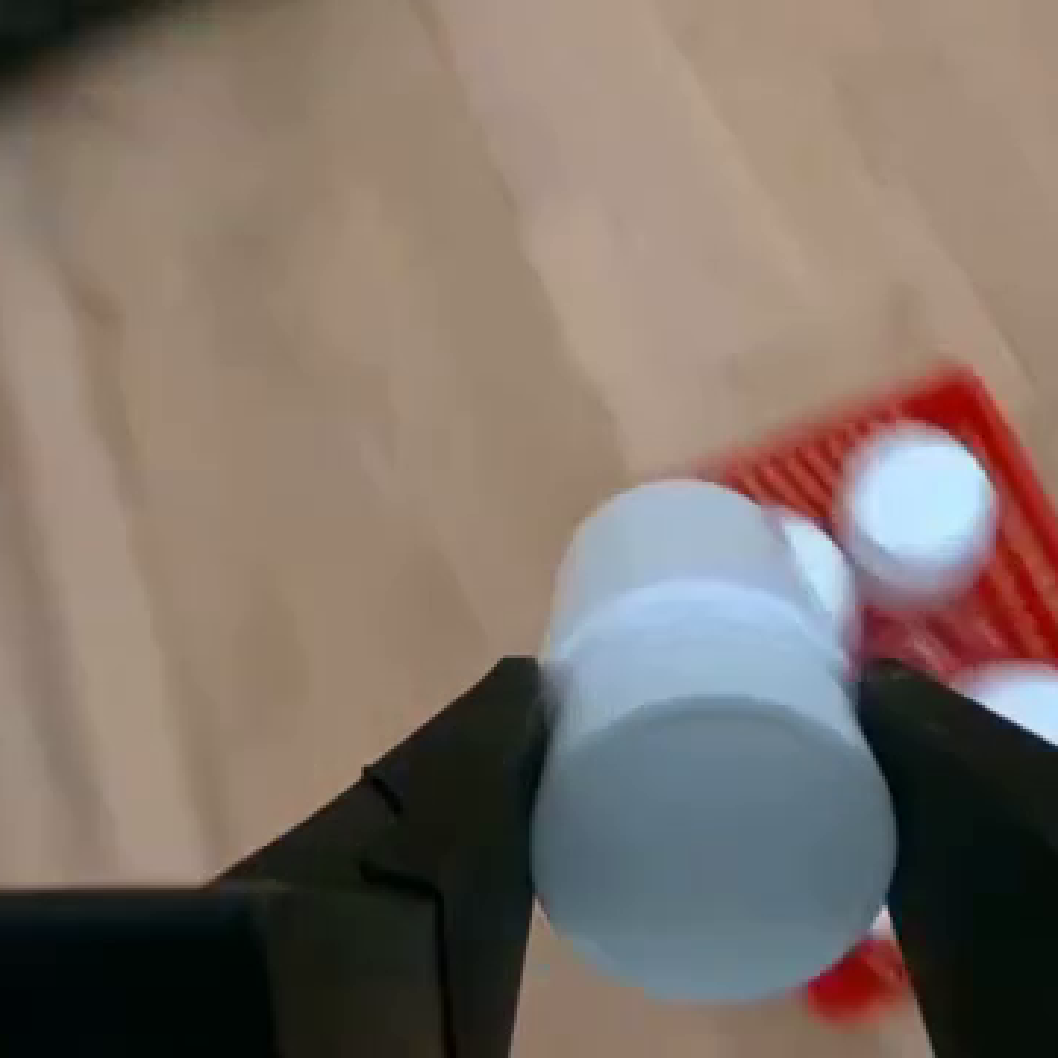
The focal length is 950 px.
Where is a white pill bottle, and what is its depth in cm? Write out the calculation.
Position in the image: (709, 821)
Opposite edges: (551, 740), (862, 740)
Apparent span = 862 - 551 = 311 px
True span ≈ 3.0 cm
Distance from the camera = focal length * true span / apparent span = 950 * 3.0 / 311 = 9.2 cm
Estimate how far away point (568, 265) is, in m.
0.386
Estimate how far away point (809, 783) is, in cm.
9.0
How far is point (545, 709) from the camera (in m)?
0.095
